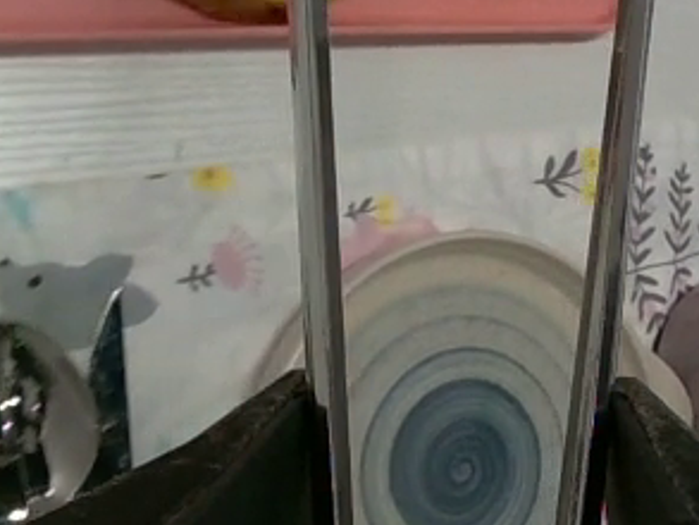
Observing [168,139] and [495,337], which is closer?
[168,139]

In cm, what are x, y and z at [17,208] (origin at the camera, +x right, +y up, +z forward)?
(-10.0, 1.6, 30.7)

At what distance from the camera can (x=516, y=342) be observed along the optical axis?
0.378 meters

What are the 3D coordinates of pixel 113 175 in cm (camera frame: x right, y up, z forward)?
(-7.5, 2.8, 32.0)

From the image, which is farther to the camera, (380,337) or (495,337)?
(495,337)

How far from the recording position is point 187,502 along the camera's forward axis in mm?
94

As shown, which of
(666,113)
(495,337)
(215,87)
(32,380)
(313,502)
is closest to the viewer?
(313,502)

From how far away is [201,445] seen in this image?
113 millimetres

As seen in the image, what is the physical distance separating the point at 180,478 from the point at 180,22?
25.1 cm

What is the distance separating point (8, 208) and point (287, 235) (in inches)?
3.56

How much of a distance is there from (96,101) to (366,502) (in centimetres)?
16.7

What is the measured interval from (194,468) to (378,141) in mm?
268

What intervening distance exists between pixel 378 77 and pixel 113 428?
0.521 feet

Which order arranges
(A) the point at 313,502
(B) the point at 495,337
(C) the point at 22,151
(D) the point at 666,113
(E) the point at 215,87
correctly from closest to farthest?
(A) the point at 313,502, (C) the point at 22,151, (E) the point at 215,87, (B) the point at 495,337, (D) the point at 666,113

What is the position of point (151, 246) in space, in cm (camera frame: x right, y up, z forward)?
(-6.4, 0.5, 32.3)

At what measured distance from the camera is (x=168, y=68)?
32.9 cm

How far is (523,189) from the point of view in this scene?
0.391 metres

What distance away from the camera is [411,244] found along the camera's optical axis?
0.344 metres

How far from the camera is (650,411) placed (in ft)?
0.387

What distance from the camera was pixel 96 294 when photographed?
31.6 cm

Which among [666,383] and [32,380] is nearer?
[32,380]

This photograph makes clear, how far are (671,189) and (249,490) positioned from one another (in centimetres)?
36.5

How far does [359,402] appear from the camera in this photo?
1.136 feet
